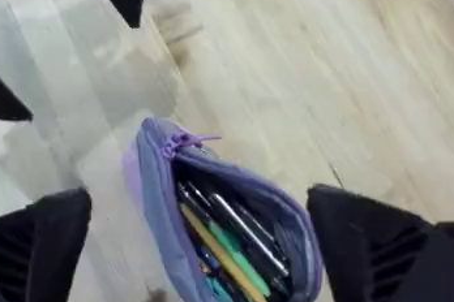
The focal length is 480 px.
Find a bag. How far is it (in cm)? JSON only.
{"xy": [168, 147], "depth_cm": 38.0}
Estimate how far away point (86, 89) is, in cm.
50.2
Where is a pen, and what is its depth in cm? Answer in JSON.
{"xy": [206, 237], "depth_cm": 41.3}
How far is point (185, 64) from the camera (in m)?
0.512
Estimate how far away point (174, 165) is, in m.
0.388
